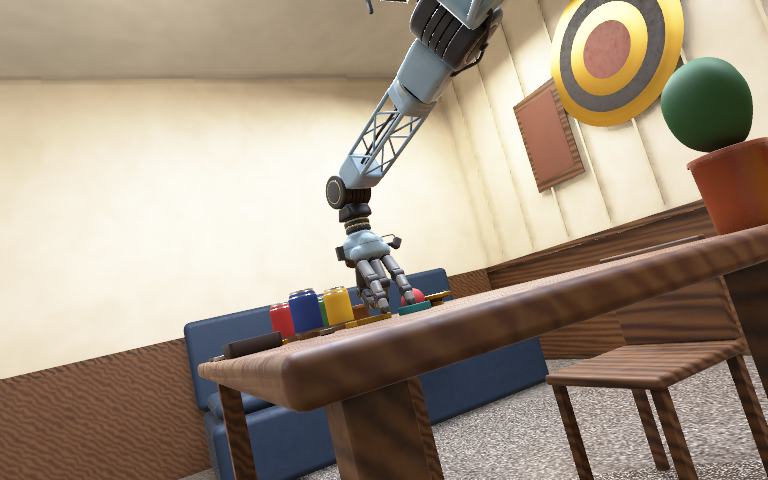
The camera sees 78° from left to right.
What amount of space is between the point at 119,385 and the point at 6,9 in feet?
8.687

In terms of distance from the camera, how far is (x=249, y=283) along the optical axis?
409.6 cm

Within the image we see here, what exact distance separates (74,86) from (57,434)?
272.1cm

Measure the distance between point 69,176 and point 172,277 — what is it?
44.17 inches

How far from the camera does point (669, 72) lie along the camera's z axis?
3.091m

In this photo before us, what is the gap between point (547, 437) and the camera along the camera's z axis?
2363mm

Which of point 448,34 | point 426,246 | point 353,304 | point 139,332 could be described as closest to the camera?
point 448,34

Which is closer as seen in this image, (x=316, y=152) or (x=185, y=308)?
(x=185, y=308)

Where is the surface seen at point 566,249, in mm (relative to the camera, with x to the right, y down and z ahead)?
(1570, 82, 4053)

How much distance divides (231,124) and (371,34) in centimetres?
154.3

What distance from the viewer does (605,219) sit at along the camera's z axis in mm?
3753

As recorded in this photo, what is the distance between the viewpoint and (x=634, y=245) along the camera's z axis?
11.398ft

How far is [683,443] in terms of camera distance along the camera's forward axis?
125.4 cm

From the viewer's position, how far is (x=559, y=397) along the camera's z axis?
1.609 meters

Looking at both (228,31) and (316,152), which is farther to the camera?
(316,152)

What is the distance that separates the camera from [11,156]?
11.877 feet

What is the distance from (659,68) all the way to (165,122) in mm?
3892

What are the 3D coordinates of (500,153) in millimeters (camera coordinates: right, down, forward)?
(1166, -866, 4716)

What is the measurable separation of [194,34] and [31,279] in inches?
88.08

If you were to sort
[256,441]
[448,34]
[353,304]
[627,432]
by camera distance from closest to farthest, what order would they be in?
[448,34]
[627,432]
[256,441]
[353,304]

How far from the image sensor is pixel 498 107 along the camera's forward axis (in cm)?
463.8

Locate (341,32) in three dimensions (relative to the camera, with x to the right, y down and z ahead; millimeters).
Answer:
(-380, -1857, 4216)
